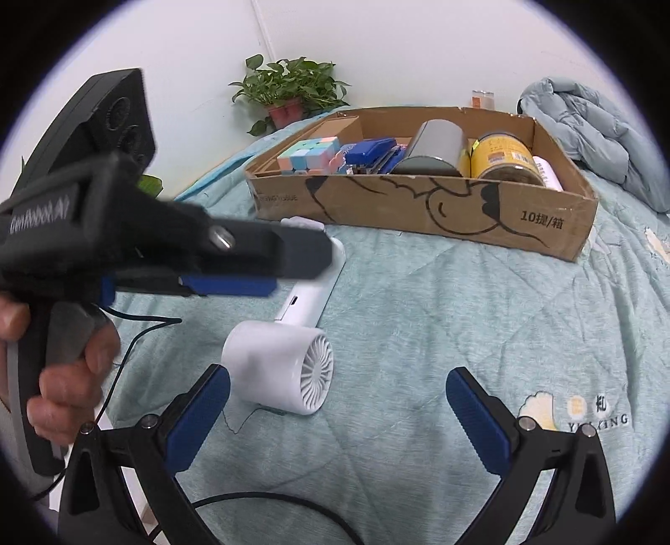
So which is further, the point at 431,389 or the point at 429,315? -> The point at 429,315.
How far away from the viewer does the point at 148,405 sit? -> 19.6 cm.
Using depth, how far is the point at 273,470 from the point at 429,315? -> 16.7 cm.
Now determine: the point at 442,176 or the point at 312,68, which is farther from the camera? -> The point at 312,68.
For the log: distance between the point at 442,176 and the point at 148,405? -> 37.1 cm.
